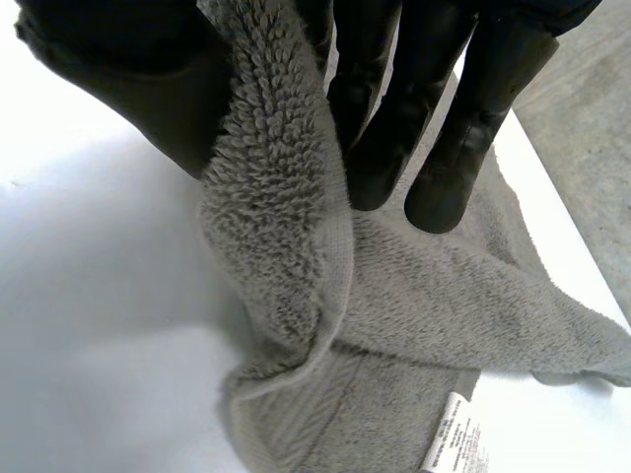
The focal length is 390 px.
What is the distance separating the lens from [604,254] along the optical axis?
515mm

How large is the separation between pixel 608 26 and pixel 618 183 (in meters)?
0.202

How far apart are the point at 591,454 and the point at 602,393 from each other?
2.92 inches

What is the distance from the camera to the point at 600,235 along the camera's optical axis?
1.697ft

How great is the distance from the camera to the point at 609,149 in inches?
19.80

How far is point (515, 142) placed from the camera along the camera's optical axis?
0.526m

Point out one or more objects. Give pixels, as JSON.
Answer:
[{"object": "white label", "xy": [454, 434]}]

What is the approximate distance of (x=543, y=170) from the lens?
55.1cm

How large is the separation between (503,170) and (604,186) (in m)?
0.167

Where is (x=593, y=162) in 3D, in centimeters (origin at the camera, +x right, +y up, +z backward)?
(37.7, 9.6, -51.6)

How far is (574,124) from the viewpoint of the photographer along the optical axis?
528mm

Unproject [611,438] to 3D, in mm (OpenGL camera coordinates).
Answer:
(284, -194, -366)

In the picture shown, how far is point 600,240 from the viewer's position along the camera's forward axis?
518 mm

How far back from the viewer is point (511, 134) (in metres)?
0.532
